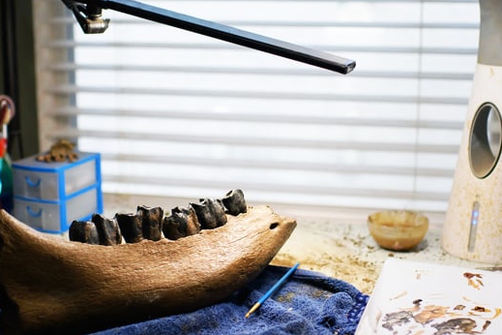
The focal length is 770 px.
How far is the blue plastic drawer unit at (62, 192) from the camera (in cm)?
152.3
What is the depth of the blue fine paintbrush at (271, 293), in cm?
123.4
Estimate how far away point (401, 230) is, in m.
1.457
